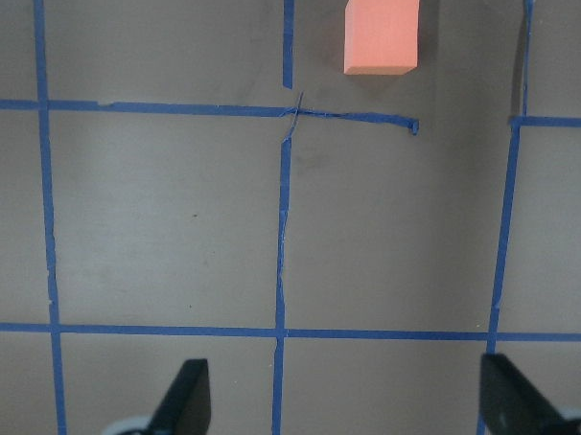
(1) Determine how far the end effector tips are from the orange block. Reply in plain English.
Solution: Around 32.3 centimeters, I'd say.
